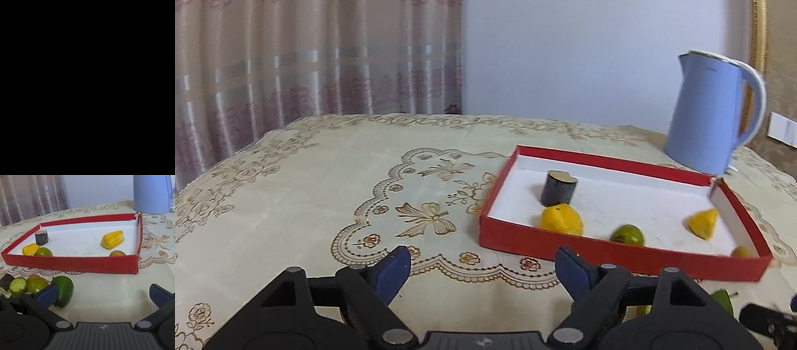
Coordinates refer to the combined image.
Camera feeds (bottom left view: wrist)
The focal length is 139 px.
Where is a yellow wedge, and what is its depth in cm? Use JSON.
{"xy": [112, 239], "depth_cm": 26.8}
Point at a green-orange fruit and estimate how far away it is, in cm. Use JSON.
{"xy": [37, 285], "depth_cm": 16.8}
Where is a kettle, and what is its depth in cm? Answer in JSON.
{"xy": [152, 181], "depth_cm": 39.4}
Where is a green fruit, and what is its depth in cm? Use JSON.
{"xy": [44, 252], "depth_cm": 24.4}
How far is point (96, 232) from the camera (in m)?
0.350
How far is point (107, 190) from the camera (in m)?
1.137
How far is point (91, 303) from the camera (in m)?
0.168
